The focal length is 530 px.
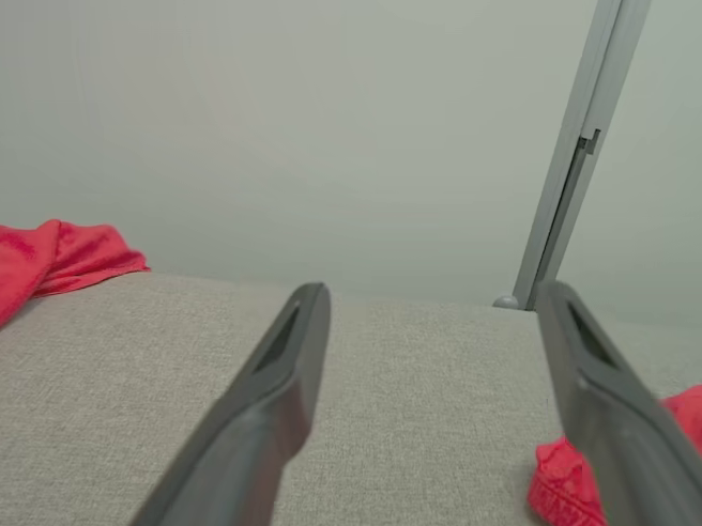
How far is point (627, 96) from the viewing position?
2.024 ft

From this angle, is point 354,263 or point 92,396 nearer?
point 92,396

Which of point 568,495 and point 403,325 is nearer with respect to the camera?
point 568,495

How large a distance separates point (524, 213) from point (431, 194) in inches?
5.23

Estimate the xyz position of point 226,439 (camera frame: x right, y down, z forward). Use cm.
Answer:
(-1.6, 2.3, 7.4)

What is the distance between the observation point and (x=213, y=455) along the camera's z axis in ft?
0.236

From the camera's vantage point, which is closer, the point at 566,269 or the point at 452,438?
the point at 452,438

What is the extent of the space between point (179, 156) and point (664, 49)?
60.5cm

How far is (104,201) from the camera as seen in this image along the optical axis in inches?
26.47

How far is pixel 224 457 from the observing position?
0.072 m

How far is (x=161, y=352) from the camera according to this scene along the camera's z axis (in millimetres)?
349

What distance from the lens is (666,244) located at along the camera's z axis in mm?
706

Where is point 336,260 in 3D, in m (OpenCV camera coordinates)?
(-0.018, -0.004, 0.714)

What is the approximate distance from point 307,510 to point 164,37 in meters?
0.517

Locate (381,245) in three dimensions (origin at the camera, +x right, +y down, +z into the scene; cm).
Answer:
(4.0, -2.3, 70.4)

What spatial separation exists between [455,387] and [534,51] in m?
0.443

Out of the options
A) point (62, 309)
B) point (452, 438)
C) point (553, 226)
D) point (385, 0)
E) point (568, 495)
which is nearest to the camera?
point (568, 495)

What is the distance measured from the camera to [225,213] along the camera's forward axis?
0.680m

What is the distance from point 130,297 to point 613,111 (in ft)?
1.909

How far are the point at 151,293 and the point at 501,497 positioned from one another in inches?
11.55

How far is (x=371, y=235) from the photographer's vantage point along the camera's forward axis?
697mm

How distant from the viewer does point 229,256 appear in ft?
2.324

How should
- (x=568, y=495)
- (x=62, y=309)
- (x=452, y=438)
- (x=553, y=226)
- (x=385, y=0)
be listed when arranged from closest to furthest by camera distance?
(x=568, y=495)
(x=452, y=438)
(x=62, y=309)
(x=385, y=0)
(x=553, y=226)
